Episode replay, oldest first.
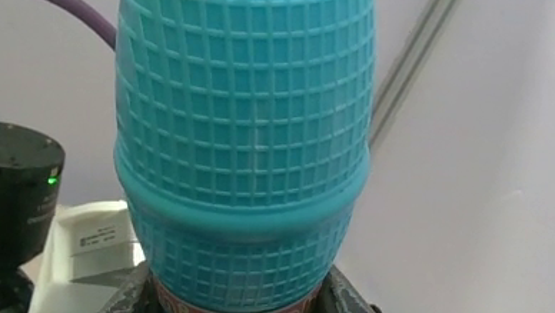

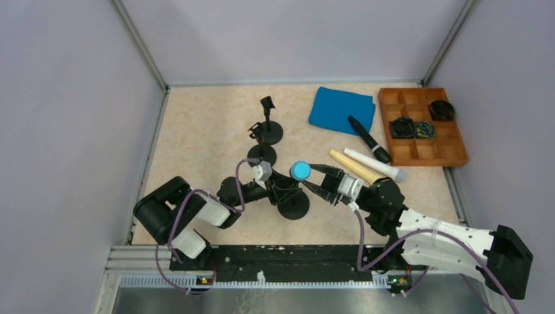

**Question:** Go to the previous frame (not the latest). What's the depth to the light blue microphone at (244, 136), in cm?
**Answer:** 8.9 cm

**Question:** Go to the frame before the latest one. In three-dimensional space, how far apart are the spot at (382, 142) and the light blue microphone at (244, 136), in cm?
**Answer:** 91.0 cm

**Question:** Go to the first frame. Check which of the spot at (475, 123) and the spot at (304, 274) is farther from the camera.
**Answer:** the spot at (475, 123)

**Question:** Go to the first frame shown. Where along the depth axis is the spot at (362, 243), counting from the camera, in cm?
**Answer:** 97.3 cm

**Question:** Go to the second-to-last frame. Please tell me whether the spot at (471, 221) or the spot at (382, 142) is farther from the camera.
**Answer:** the spot at (382, 142)

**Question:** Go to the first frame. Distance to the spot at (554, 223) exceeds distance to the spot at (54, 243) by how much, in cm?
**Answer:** 51.5 cm

